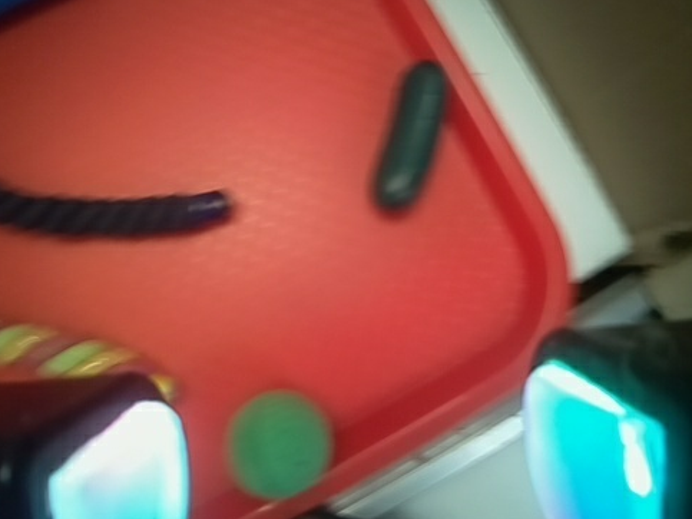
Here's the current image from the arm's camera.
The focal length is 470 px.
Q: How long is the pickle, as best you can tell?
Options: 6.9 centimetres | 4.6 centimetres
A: 6.9 centimetres
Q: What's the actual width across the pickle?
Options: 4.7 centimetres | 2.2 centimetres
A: 2.2 centimetres
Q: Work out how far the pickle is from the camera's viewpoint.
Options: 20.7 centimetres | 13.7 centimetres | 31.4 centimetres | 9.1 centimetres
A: 20.7 centimetres
